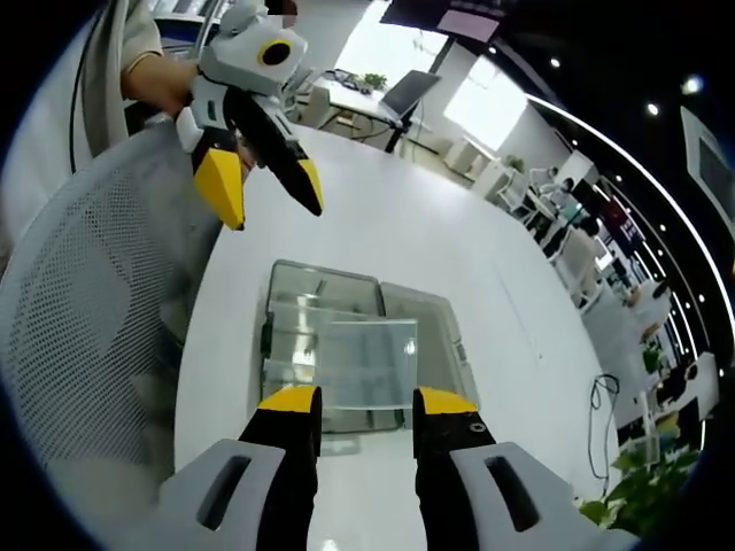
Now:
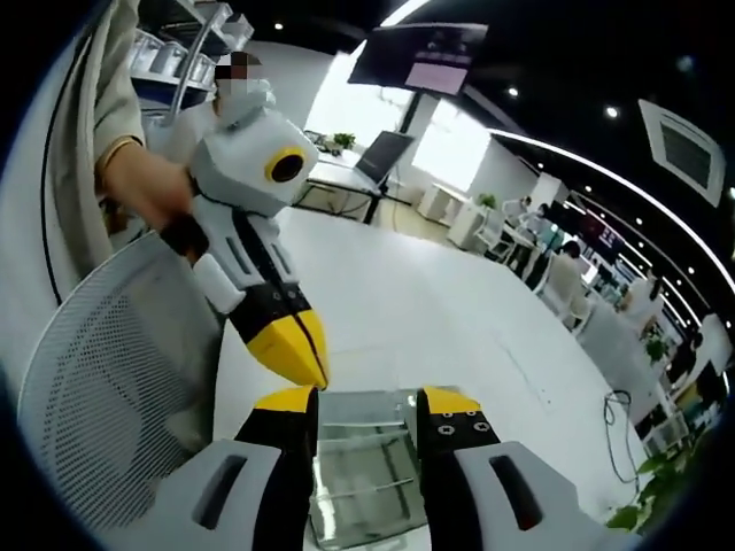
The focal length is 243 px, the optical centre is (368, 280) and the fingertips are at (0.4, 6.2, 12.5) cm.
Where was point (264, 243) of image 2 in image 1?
[269, 115]
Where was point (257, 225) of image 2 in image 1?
[261, 103]
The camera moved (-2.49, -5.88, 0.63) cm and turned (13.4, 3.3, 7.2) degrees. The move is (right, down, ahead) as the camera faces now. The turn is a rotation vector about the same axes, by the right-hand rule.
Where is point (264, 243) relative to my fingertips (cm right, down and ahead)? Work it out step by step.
Match in image 1: (269, 115)
Lens distortion: too large to triangulate
Depth ≈ 15.4 cm
Right of the camera ≈ -7.1 cm
Down from the camera ≈ -2.5 cm
From the fingertips = (right, down, depth) − fingertips = (-7.1, -2.5, 15.4) − (0.4, 6.2, 12.5) = (-7.5, -8.7, 2.9) cm
Between the fingers? no
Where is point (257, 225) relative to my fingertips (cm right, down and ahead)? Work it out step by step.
Match in image 1: (261, 103)
Lens distortion: too large to triangulate
Depth ≈ 15.7 cm
Right of the camera ≈ -7.8 cm
Down from the camera ≈ -3.9 cm
From the fingertips = (right, down, depth) − fingertips = (-7.8, -3.9, 15.7) − (0.4, 6.2, 12.5) = (-8.2, -10.1, 3.2) cm
Between the fingers? no
